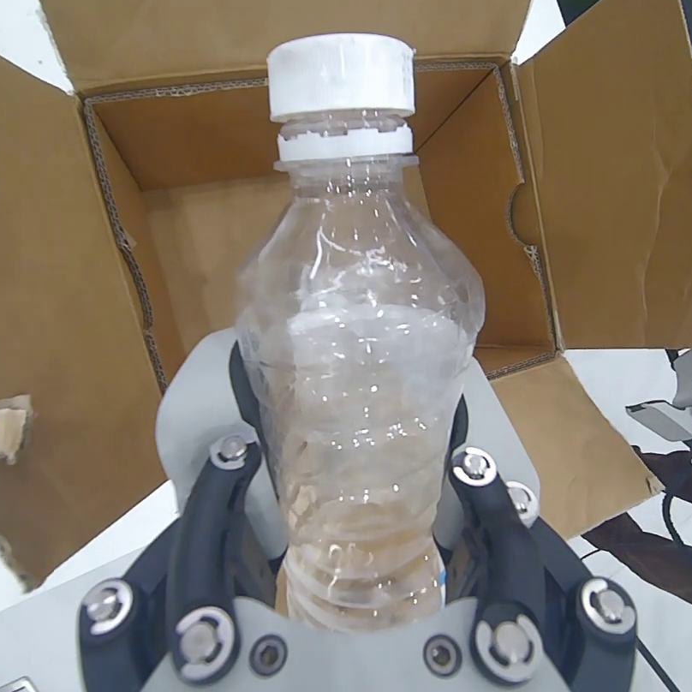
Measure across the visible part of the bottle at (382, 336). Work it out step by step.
Physical size ≈ 5.9 cm
Edge pixels: (238, 317), (474, 348)
Apparent size = √((474 - 238)² + (348 - 317)²) = 238 px
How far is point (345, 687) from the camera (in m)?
0.055
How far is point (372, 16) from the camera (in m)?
0.250
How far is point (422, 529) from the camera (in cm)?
11.5
